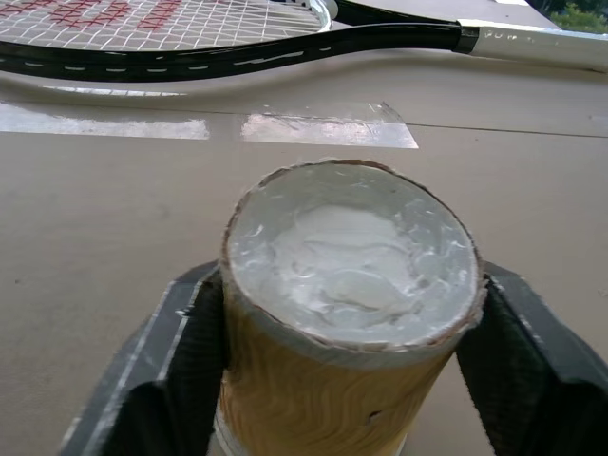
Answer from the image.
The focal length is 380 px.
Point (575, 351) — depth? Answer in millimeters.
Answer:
It's 61 mm away.
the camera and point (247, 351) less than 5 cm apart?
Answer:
no
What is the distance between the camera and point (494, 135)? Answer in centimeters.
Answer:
The camera is 25.8 cm from point (494, 135).
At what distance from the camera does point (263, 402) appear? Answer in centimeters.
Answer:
7.9 cm, roughly.
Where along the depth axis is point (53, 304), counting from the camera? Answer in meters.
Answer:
I'd estimate 0.136 m.
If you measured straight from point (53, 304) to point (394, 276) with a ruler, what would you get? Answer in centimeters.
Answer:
The distance is about 12.6 cm.
